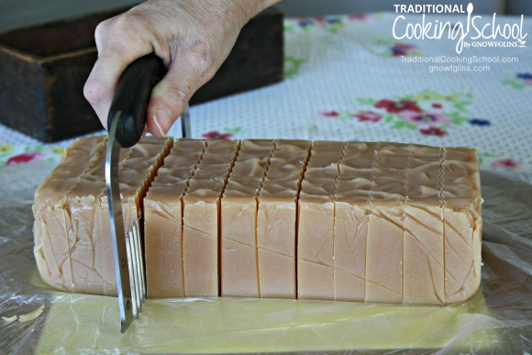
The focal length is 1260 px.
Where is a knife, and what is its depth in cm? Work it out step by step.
Location: (127, 137)
Endpoints: (122, 332), (136, 60)
Size in the image = √((136 - 122)² + (332 - 60)²) = 272 px
True size ≈ 16.9 cm
Distance from the camera = focal length · true size / size in the image = 1260 · 16.9 / 272 = 78.3 cm
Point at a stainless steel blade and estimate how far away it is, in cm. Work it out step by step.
Location: (118, 228)
Endpoints: (115, 116), (126, 329)
Size in the image = √((126 - 115)² + (329 - 116)²) = 213 px
True size ≈ 13.2 cm
Distance from the camera = focal length · true size / size in the image = 1260 · 13.2 / 213 = 78.1 cm
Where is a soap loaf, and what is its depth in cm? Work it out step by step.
Location: (272, 221)
Endpoints: (34, 210), (478, 225)
Size in the image = √((478 - 34)² + (225 - 210)²) = 444 px
True size ≈ 29.2 cm
Distance from the camera = focal length · true size / size in the image = 1260 · 29.2 / 444 = 82.9 cm
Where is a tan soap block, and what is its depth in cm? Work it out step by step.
Location: (385, 227)
Endpoints: (383, 302), (389, 144)
Size in the image = √((389 - 383)² + (302 - 144)²) = 158 px
True size ≈ 10.2 cm
Distance from the camera = focal length · true size / size in the image = 1260 · 10.2 / 158 = 81.3 cm
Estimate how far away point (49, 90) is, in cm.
109.6
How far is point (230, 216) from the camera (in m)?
0.81
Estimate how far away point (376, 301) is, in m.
0.82
